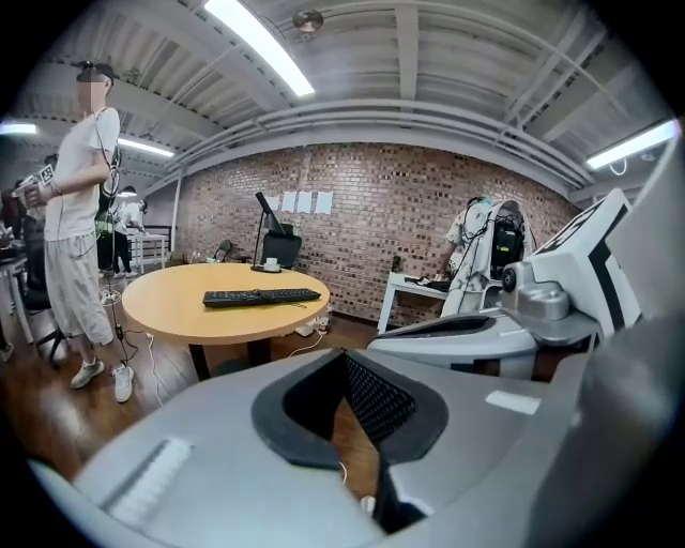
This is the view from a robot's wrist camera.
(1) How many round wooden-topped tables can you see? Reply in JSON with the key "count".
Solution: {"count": 1}
(2) Would point (333, 202) be more than 1m from the camera in this shot? Reply YES or NO.
Solution: YES
(3) What is the depth value of the keyboard at (263, 298)? Round it.
Solution: Close to 0.5m.
(4) I'd like the distance from the camera to point (463, 168). Round it.
Solution: 1.5m.
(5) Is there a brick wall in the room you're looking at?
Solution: Yes, there is a brick wall at the back of the room.
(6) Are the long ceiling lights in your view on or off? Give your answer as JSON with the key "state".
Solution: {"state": "on"}
